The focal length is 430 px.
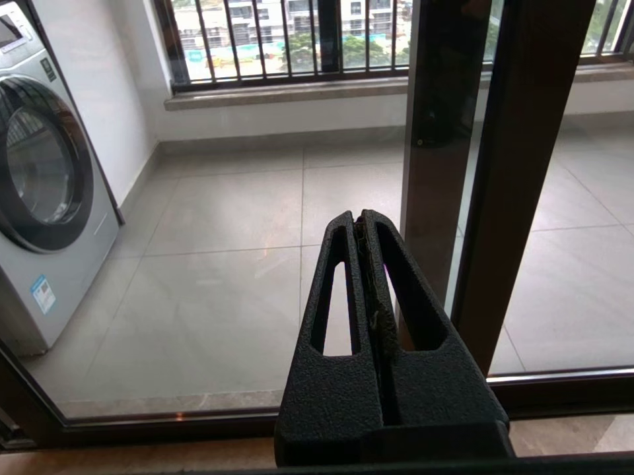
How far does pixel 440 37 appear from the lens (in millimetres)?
443

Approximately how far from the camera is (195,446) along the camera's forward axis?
0.980m

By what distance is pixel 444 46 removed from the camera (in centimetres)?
44.9

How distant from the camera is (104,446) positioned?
3.355 feet

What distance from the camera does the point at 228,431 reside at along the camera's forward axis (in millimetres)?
960

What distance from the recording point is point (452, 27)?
43.4 centimetres

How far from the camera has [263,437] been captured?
0.978m

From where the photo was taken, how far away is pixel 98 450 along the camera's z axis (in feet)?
3.319
